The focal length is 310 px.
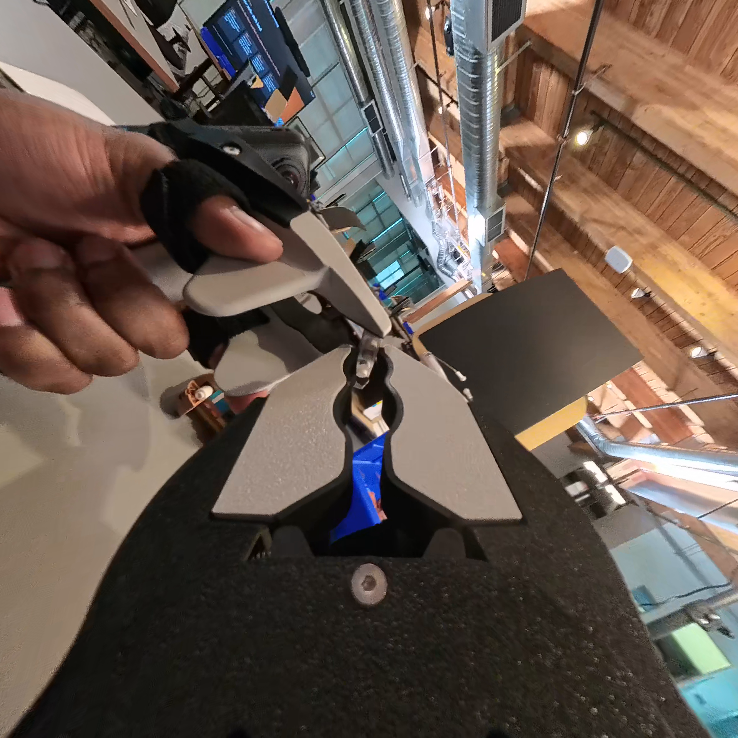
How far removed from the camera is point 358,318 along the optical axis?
124 millimetres

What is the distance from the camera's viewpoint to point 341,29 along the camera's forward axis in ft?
16.236

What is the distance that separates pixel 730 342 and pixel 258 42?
684.4cm

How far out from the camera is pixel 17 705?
0.326 ft

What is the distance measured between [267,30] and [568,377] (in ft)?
21.482

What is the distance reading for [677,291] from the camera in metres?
2.828

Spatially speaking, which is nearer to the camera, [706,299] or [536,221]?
[706,299]

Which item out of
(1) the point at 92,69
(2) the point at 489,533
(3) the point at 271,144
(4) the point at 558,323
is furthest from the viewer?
(4) the point at 558,323

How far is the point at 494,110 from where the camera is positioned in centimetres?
290.1

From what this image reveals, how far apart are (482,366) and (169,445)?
598 millimetres

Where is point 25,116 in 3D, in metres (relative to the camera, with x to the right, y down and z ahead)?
(-0.107, -0.078, 0.096)

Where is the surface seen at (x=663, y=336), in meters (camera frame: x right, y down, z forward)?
(3.604, -0.397, 3.788)

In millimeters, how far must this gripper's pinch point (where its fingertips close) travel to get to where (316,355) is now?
31

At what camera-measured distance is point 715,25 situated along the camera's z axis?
1832 mm

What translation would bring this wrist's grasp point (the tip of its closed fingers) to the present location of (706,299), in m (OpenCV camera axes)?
(2.992, -0.607, 2.602)

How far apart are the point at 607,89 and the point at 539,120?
1511mm

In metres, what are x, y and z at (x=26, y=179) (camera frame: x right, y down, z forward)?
(-0.111, -0.061, 0.100)

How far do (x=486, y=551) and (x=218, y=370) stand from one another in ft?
0.438

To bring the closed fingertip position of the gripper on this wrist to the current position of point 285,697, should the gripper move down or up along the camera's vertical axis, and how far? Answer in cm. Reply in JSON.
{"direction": "down", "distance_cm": 5.0}

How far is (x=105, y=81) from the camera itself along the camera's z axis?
45.2 centimetres

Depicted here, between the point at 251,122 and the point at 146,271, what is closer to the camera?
the point at 146,271

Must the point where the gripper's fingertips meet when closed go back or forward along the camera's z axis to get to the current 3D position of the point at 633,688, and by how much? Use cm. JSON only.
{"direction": "back", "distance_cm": 10.3}

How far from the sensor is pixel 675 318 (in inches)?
137.59

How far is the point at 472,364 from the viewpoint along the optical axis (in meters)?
0.669

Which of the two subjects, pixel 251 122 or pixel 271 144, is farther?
pixel 251 122

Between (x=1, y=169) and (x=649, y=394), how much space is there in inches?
242.07

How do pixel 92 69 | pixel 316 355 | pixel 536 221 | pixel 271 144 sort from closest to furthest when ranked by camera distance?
pixel 316 355 → pixel 271 144 → pixel 92 69 → pixel 536 221
